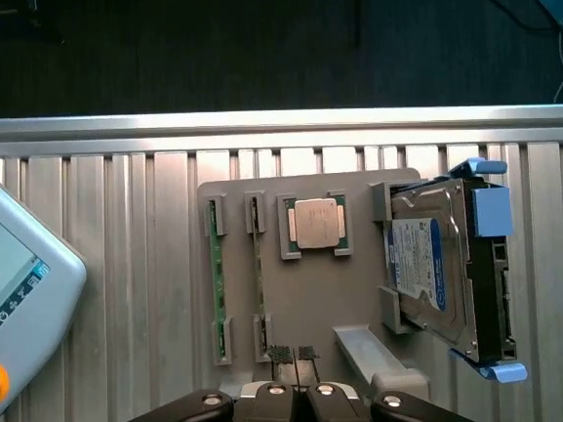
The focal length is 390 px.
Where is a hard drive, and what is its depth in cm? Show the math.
Location: (447, 272)
Edges: (440, 181), (455, 349)
Apparent span = √((455 - 440)² + (349 - 181)²) = 169 px
Real span ≈ 10.1 cm
Depth = focal length · real span / apparent span = 390 · 10.1 / 169 = 23.3 cm
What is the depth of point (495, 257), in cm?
20.8
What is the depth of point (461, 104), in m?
1.235
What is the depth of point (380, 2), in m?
1.254
